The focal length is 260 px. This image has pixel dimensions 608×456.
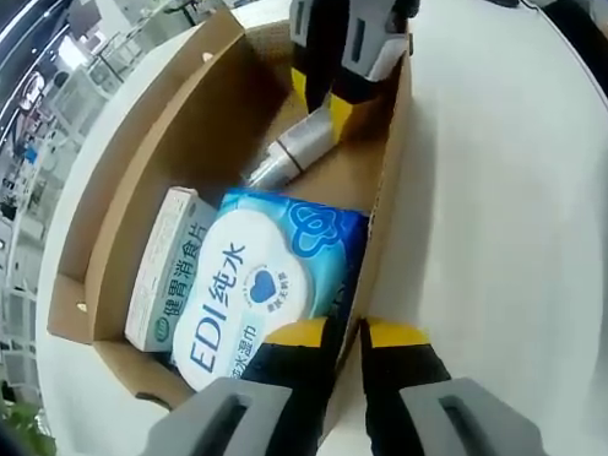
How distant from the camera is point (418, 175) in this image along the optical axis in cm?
18.0

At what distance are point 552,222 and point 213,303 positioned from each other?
237mm

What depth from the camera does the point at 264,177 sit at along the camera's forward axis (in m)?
0.197

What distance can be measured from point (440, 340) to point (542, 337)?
79 millimetres

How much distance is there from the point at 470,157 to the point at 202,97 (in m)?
0.222

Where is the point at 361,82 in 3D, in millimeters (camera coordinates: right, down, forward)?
(31, -85, 131)

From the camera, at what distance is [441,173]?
0.174 meters

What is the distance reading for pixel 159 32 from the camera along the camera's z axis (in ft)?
8.389

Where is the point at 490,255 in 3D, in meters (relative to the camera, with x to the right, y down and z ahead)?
(0.125, 0.022, 0.142)

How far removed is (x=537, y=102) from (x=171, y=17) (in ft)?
13.473

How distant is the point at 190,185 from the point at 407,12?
0.189m

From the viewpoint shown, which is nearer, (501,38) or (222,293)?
(222,293)

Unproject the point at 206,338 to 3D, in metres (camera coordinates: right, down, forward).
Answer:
(-0.054, 0.060, 0.125)

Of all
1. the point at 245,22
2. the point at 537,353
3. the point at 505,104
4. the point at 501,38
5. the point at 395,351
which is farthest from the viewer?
the point at 245,22

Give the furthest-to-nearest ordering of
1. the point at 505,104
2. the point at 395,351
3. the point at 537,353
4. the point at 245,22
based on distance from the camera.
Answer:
1. the point at 245,22
2. the point at 505,104
3. the point at 537,353
4. the point at 395,351

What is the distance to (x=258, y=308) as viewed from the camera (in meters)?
0.121

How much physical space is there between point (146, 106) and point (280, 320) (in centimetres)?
31.1

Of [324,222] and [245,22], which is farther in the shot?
[245,22]

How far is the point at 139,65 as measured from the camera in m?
0.652

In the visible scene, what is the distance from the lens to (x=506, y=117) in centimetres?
16.6

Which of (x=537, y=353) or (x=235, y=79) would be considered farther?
(x=235, y=79)

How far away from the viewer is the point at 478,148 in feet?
0.552

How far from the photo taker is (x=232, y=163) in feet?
0.740
